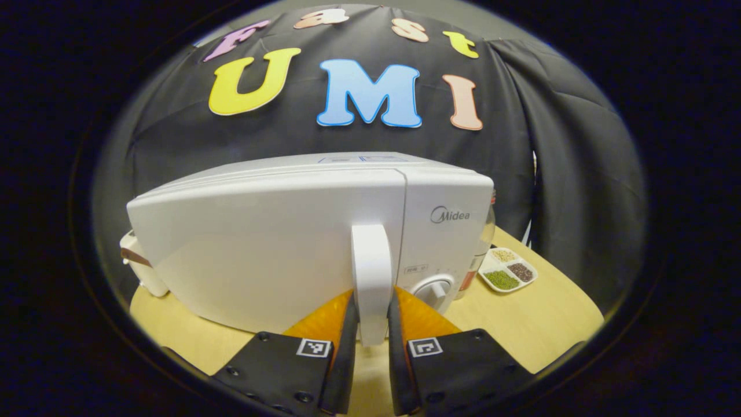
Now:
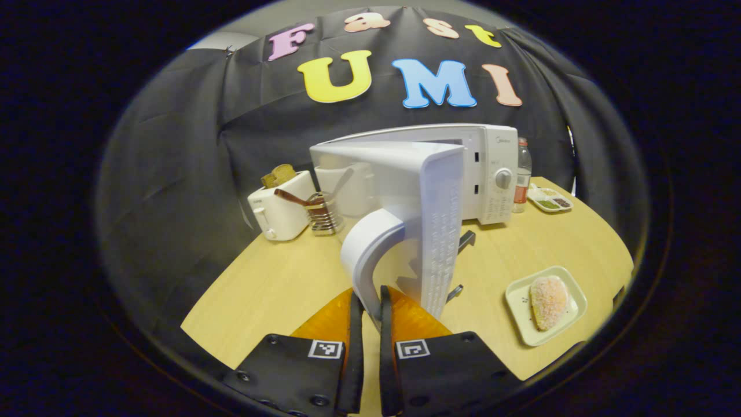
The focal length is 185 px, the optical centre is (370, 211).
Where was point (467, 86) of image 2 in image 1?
[414, 99]
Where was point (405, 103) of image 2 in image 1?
[320, 118]
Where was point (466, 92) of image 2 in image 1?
[410, 108]
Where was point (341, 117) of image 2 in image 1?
[235, 135]
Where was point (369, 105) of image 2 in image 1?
[275, 119]
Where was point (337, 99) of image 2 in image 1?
[235, 110]
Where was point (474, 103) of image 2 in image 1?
[419, 123]
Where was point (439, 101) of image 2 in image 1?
[368, 117]
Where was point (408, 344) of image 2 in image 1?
on the gripper
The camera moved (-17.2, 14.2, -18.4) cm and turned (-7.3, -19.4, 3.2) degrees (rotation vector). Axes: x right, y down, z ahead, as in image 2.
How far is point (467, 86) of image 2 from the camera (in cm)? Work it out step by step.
Match in image 1: (414, 99)
Lens distortion: too large to triangulate
Depth by eye ~ 59.8 cm
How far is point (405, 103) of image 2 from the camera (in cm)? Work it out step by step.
Match in image 1: (320, 118)
Lens distortion: too large to triangulate
Depth by eye ~ 69.4 cm
